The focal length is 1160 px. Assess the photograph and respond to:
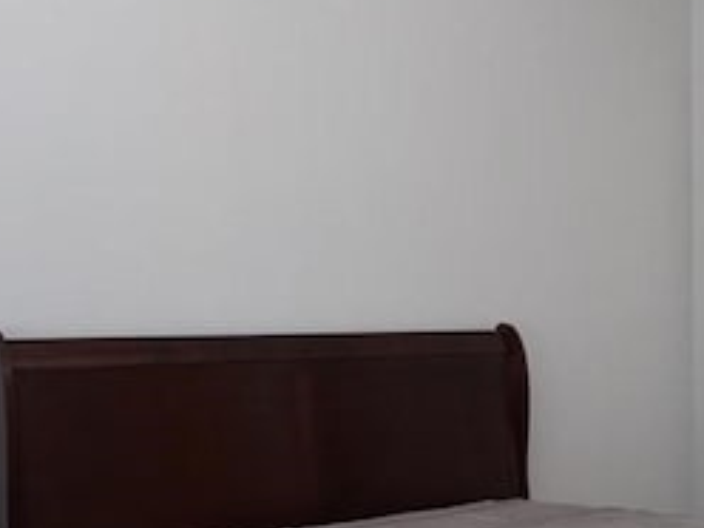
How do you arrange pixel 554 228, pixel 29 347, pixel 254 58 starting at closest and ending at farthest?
pixel 29 347 < pixel 254 58 < pixel 554 228

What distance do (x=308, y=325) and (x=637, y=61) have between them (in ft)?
5.37

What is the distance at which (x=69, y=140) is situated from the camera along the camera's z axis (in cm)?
285

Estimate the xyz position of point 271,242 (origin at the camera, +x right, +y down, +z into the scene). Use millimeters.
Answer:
(-204, -51, 3144)

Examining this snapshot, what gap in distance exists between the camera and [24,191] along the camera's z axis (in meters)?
2.78

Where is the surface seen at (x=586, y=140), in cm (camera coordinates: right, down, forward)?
(78, -41, 387)

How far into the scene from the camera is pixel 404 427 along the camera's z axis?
3239 millimetres

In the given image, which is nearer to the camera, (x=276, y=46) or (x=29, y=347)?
(x=29, y=347)

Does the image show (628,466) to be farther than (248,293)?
Yes

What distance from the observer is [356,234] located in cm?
331

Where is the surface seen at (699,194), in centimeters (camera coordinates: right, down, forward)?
(125, -26, 410)

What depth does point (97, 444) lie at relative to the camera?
2718 millimetres

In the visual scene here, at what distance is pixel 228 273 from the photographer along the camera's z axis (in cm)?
307

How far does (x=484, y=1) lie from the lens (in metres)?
3.64

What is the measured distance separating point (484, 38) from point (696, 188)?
1.05 m

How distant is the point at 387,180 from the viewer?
338 cm

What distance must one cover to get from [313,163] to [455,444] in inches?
34.9

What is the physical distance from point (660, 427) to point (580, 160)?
986 millimetres

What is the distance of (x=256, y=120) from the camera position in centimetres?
314

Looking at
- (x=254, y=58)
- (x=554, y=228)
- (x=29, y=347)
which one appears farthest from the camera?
(x=554, y=228)

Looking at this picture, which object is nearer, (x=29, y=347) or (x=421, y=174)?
(x=29, y=347)

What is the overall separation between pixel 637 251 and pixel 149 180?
179 cm

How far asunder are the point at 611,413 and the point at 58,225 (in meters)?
1.96
